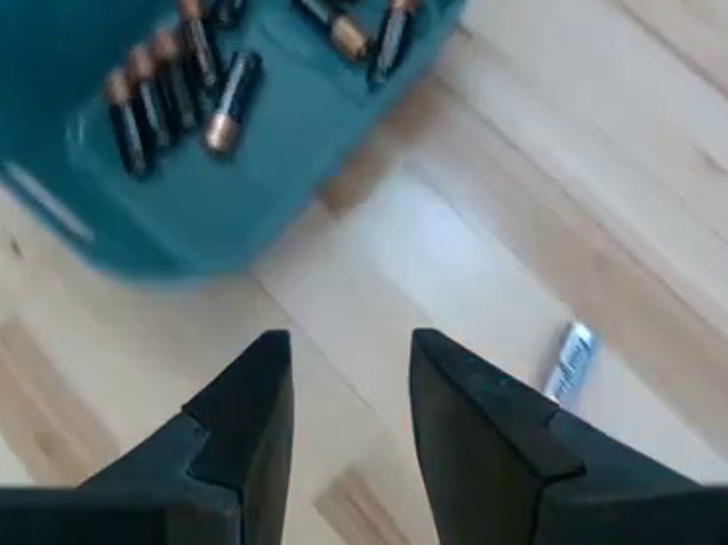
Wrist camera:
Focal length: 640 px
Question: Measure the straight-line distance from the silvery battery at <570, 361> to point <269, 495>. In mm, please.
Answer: ~202 millimetres

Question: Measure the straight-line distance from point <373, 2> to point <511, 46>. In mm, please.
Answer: ~65 millimetres

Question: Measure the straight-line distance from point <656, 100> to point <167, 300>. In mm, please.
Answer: ~228 millimetres

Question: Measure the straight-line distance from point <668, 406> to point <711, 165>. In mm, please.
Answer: ~101 millimetres

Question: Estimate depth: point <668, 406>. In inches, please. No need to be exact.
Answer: ~10 inches

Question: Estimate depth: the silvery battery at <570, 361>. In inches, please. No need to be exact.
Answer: ~10 inches

